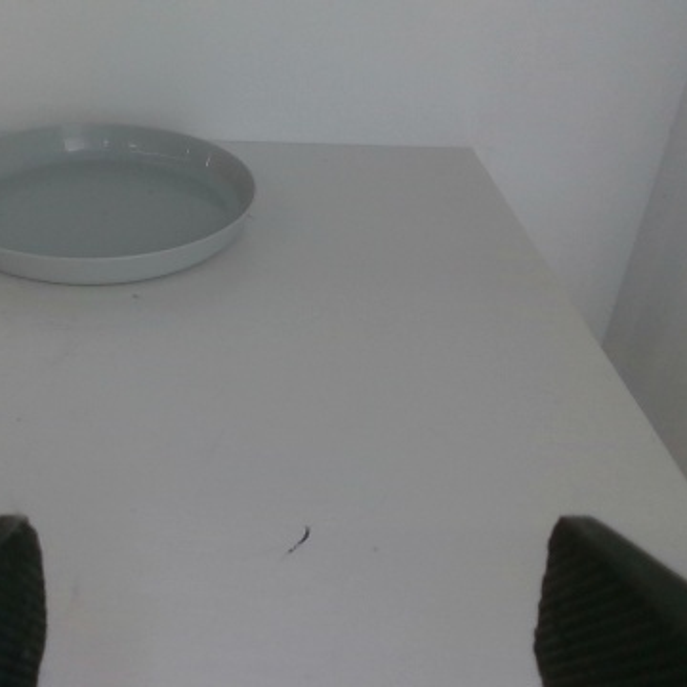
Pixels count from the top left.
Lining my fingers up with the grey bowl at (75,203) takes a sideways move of 12 centimeters to the left.
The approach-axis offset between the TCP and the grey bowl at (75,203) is 42 centimeters.
